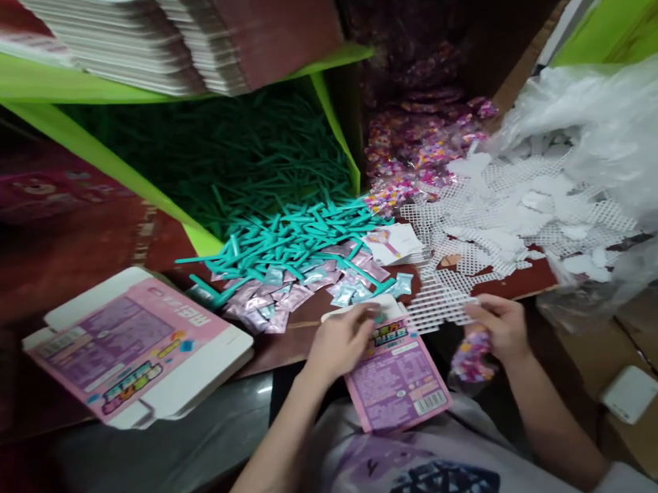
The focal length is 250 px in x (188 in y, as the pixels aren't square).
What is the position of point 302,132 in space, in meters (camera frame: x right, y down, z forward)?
(-0.059, -0.372, 0.642)

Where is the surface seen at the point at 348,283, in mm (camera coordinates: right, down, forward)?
(42, 92, 489)

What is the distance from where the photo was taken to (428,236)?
0.500 m

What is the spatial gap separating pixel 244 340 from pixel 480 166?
0.586 m

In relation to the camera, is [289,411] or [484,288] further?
[484,288]

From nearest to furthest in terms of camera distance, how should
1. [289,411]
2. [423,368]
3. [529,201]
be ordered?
[289,411], [423,368], [529,201]

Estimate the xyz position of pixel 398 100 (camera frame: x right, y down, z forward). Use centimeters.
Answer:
(18.2, -51.8, 62.3)

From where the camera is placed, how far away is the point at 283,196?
24.89 inches

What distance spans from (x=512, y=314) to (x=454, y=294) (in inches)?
2.92

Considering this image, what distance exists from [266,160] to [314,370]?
58.9cm

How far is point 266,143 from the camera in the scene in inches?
25.56

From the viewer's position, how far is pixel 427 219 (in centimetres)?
50.6

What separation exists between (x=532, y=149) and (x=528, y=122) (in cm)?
15.5

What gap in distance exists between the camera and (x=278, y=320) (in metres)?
0.483

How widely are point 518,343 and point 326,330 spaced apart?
0.768ft

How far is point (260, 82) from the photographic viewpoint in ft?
0.937

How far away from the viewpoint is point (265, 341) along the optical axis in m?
0.469

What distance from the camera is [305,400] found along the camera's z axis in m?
0.313

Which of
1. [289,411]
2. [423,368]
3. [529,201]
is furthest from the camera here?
[529,201]

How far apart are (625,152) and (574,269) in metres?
0.297

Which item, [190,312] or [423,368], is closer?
[423,368]

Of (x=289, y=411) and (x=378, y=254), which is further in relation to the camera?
(x=378, y=254)

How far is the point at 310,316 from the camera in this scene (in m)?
0.477
